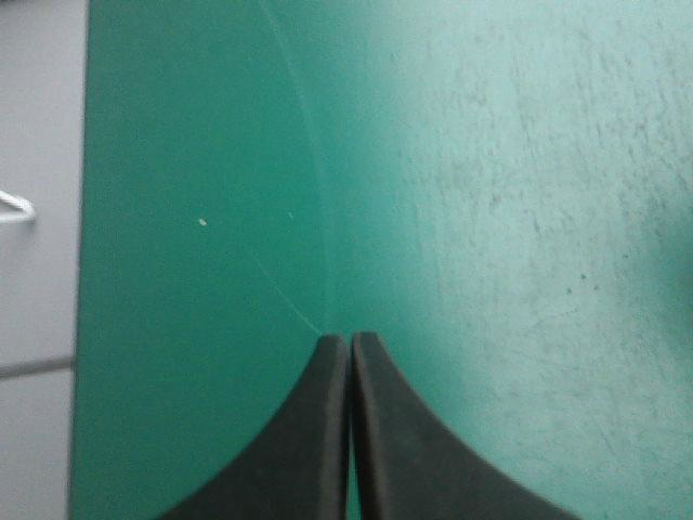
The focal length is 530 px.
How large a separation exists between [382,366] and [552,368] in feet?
0.937

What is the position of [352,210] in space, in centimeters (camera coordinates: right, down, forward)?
(0.8, -1.7, 39.2)

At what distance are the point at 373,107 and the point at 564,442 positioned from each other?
0.863ft

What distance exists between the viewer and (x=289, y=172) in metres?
0.407

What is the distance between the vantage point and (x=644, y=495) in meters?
0.324

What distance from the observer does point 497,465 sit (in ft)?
1.120

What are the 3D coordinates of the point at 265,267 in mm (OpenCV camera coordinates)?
(-56, 25, 394)

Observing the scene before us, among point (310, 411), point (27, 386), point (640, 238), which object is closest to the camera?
point (310, 411)

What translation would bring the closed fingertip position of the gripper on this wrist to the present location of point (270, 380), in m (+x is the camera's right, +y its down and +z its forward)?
(-0.052, 0.072, 0.256)

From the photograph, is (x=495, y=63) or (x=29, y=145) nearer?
(x=495, y=63)

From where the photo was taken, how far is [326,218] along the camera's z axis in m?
0.394

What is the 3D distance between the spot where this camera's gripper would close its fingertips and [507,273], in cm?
26.8

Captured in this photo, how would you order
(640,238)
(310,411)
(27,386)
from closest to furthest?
(310,411), (640,238), (27,386)

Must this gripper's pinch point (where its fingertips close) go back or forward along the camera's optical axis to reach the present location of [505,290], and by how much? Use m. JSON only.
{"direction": "forward", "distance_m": 0.242}

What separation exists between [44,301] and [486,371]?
4.647ft

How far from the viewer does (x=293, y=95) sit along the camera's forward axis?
0.420 metres

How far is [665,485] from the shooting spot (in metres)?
0.324

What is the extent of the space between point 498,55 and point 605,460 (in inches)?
11.16

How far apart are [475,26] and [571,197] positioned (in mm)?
149

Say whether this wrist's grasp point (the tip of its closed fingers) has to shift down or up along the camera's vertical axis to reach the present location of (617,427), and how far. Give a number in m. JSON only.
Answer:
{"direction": "down", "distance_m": 0.088}

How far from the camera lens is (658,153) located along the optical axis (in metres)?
0.365

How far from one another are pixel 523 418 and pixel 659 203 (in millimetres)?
168

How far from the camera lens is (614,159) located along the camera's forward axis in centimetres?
36.8

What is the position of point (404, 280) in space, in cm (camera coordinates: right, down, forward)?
(4.4, 3.3, 37.5)

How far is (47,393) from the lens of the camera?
4.622 feet

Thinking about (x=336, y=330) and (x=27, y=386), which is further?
(x=27, y=386)

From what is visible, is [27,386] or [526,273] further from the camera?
[27,386]
